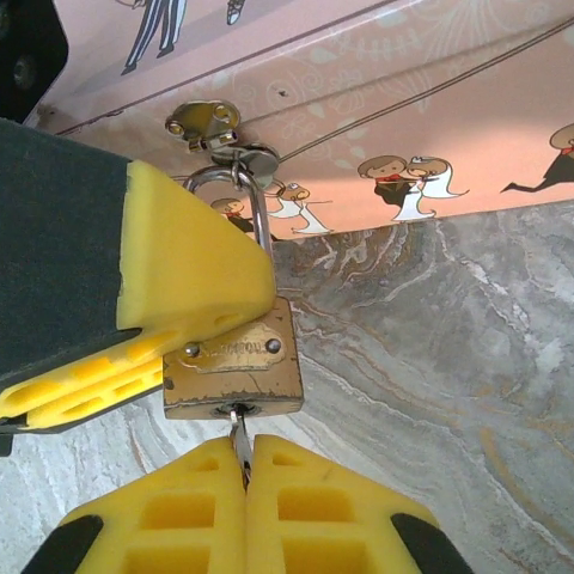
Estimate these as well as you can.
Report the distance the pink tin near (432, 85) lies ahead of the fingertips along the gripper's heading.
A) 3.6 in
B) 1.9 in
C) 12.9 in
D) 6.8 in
B)
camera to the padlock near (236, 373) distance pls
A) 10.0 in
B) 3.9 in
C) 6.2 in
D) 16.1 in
B)
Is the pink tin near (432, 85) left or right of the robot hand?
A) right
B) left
A)
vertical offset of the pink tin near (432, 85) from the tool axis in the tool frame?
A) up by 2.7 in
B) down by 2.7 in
A)
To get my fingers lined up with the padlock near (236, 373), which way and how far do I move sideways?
left by 0.1 in
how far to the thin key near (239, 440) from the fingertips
0.3 in
